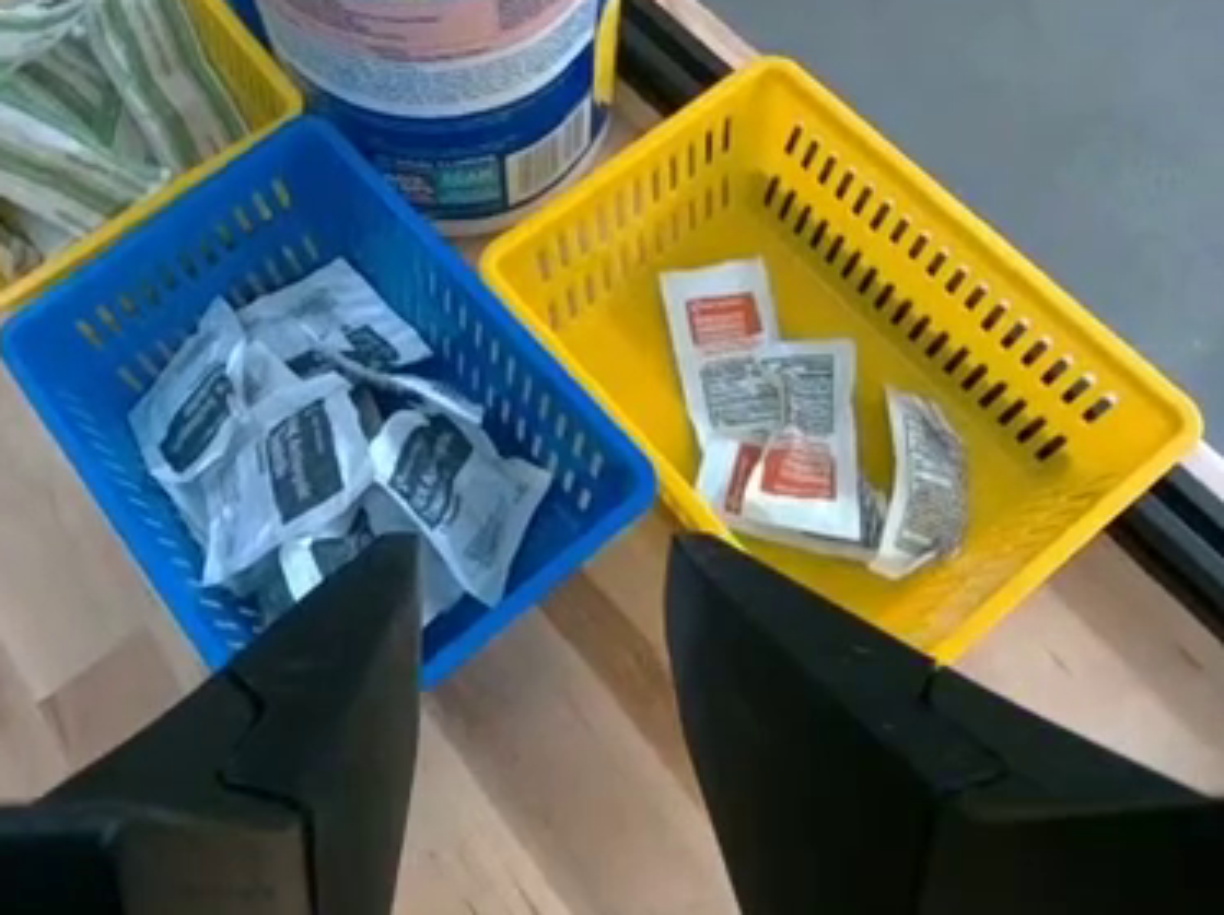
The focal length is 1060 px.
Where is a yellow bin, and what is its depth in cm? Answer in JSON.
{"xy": [759, 175], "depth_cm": 33.6}
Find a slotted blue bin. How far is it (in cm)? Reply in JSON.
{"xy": [293, 211], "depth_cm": 32.8}
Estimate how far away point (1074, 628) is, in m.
0.290
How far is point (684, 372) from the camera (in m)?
0.326
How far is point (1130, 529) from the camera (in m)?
0.293
